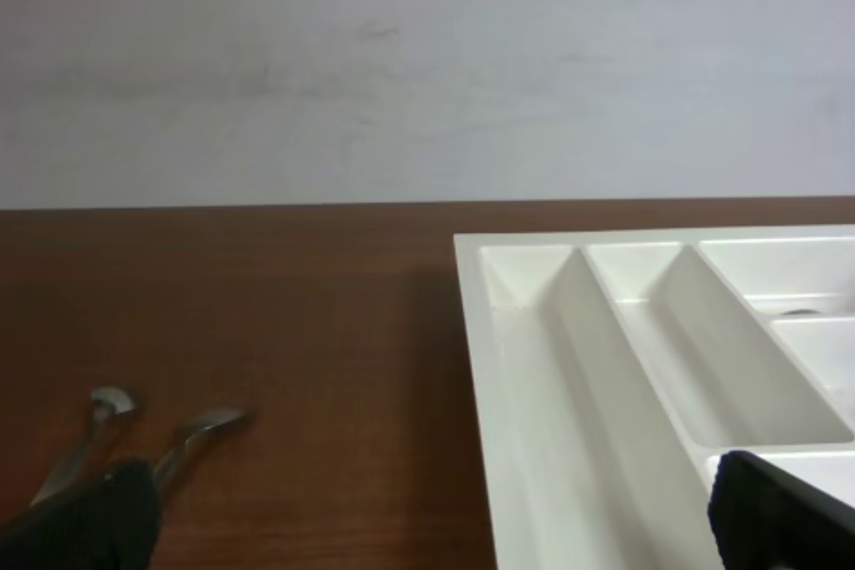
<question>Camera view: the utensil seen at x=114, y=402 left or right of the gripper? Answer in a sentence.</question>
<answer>With the gripper as reference, the utensil seen at x=114, y=402 sits to the left.</answer>
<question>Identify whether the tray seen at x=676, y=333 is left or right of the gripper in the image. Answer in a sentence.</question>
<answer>Horizontally, the tray is offset from the gripper to the right.</answer>
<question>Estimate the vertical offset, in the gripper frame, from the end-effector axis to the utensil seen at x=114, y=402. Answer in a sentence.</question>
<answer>The gripper's vertical error to the utensil seen at x=114, y=402, expressed in its own frame, is 0.151m down.</answer>
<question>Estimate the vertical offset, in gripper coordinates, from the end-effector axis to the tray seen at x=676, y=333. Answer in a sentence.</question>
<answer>In the tool frame, the vertical correction needed to align with the tray seen at x=676, y=333 is 0.149m down.</answer>
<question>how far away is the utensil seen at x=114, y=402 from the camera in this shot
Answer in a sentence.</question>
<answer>Looking through the camera, the utensil seen at x=114, y=402 is about 0.353m away.</answer>
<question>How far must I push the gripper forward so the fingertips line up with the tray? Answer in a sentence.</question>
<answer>The remaining forward travel before the fingers are even with the tray is 0.290m.</answer>
